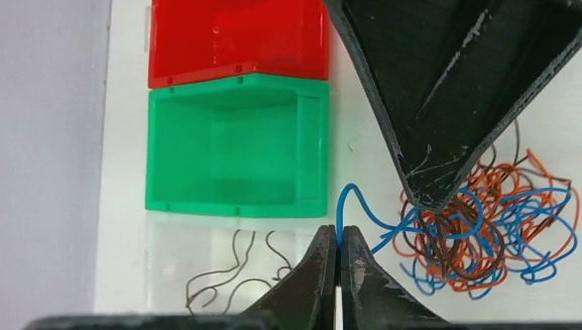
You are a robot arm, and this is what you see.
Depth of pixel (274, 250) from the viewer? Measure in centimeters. 44.5 cm.
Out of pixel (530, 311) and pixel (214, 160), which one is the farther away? Pixel (214, 160).
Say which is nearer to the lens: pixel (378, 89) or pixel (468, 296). Pixel (378, 89).
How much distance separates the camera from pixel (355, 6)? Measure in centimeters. 11.5 cm.
